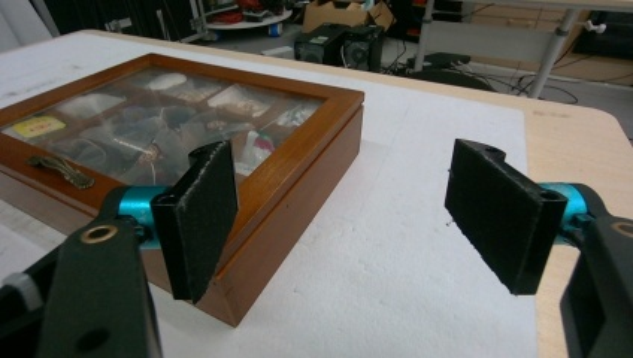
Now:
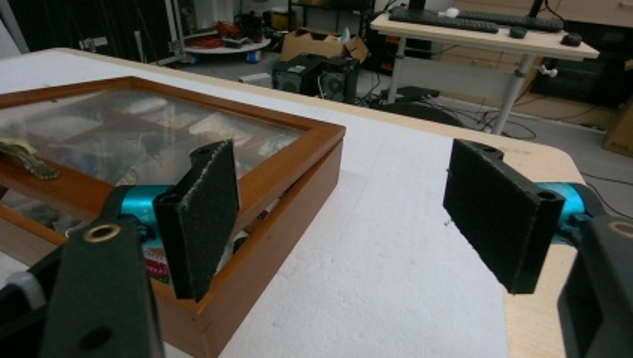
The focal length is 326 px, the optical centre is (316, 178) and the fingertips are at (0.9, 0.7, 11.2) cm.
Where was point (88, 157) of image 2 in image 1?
[112, 133]
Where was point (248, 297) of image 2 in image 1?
[269, 264]
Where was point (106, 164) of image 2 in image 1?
[129, 139]
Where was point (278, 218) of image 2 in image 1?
[296, 186]
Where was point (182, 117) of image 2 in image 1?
[202, 90]
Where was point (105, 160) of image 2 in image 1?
[128, 135]
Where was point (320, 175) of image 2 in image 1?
[338, 145]
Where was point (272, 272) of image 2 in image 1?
[293, 240]
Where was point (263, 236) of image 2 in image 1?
[282, 204]
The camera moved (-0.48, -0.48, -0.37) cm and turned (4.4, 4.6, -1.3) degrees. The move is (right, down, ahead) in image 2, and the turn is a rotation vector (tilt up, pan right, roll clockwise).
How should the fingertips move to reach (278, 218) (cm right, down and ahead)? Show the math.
In image 1: (296, 186)
Lens distortion: small
Without the rotation = (296, 186) rotated by (-4.4, -4.6, 1.3) degrees = (269, 211)
Parallax in x = 269 - 278 = -9 px, too small to triangulate
Estimated depth ≈ 20.2 cm
Right of the camera = (x - centre x) × depth / focal length = (278 - 316) × 20.2 / 326 = -2.4 cm
Down from the camera = (y - centre y) × depth / focal length = (218 - 178) × 20.2 / 326 = 2.5 cm
Offset = (right, down, depth) - fingertips = (-2.4, 2.5, 20.2) - (0.9, 0.7, 11.2) = (-3.3, 1.8, 9.0) cm
Between the fingers? no
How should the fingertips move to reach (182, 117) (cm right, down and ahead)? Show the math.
In image 1: (202, 90)
Lens distortion: small
Without the rotation = (202, 90) rotated by (-4.4, -4.6, 1.3) degrees = (176, 111)
Parallax in x = 176 - 182 = -6 px, too small to triangulate
Estimated depth ≈ 31.0 cm
Right of the camera = (x - centre x) × depth / focal length = (182 - 316) × 31.0 / 326 = -12.7 cm
Down from the camera = (y - centre y) × depth / focal length = (117 - 178) × 31.0 / 326 = -5.8 cm
Offset = (right, down, depth) - fingertips = (-12.7, -5.8, 31.0) - (0.9, 0.7, 11.2) = (-13.6, -6.5, 19.8) cm
Between the fingers? no
